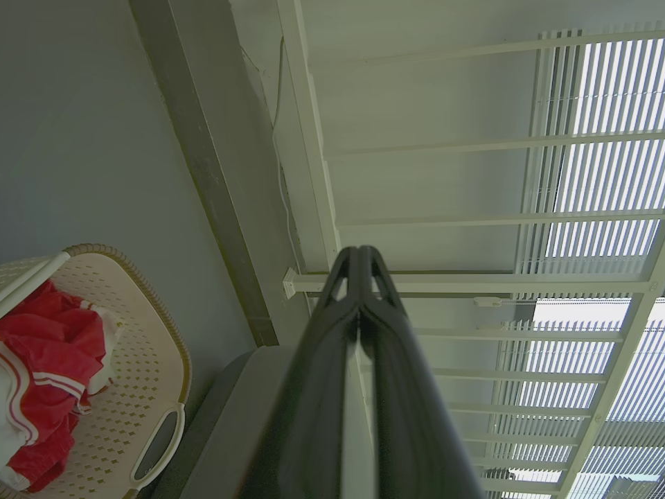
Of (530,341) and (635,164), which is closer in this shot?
(635,164)

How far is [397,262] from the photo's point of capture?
1053mm

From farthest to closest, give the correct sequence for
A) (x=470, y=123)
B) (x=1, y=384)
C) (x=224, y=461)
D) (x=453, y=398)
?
(x=453, y=398)
(x=470, y=123)
(x=224, y=461)
(x=1, y=384)

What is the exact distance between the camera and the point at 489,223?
85.1 centimetres

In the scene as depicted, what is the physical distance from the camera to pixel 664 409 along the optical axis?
111.9 cm

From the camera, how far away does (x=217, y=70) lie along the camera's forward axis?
27.81 inches

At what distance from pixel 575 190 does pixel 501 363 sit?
2.018 feet

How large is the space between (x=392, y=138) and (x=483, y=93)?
0.804ft

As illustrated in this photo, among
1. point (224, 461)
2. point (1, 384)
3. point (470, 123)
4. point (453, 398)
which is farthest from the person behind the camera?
point (453, 398)

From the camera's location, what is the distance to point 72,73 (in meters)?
0.478

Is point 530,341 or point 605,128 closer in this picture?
point 605,128

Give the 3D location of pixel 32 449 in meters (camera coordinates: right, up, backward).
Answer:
(-0.324, -0.217, -0.366)

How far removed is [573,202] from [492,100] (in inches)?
12.59

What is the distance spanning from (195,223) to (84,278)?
0.330 m

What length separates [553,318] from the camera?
98.3cm

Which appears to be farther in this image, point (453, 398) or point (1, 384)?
point (453, 398)

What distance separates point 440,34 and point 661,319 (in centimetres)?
104.3

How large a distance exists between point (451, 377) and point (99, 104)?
121.1 cm

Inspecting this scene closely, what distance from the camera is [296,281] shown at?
105.2cm

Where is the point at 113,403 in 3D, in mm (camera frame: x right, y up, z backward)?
(-314, -221, -496)

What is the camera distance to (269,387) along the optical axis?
684 mm

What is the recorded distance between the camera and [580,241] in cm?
84.5

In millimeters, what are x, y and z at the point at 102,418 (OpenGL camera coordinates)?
(-318, -234, -478)
